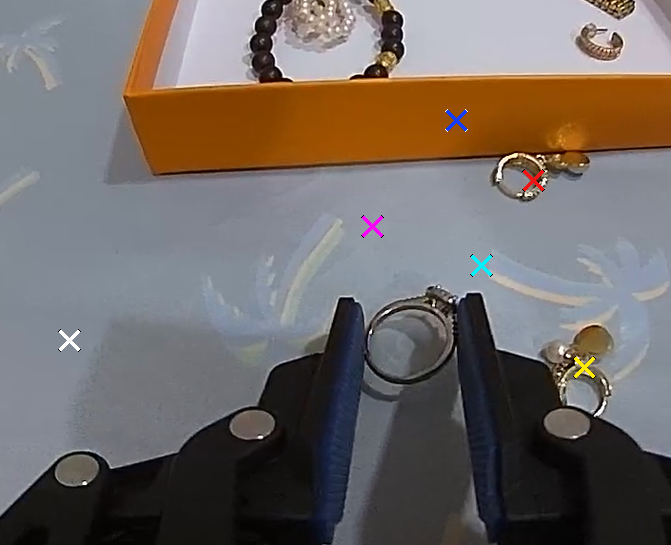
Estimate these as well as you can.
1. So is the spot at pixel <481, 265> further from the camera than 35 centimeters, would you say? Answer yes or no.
no
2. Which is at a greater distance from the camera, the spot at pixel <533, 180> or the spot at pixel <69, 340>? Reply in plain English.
The spot at pixel <533, 180> is the farther one.
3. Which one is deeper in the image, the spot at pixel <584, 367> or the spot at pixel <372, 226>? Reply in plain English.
Looks like the spot at pixel <372, 226>.
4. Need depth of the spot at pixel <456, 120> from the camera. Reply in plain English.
Around 15.4 centimeters.
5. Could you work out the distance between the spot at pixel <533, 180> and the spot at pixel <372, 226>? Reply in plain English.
The distance is about 5.1 centimeters.
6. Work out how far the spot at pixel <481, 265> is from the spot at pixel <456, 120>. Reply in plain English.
They're about 4.1 centimeters apart.
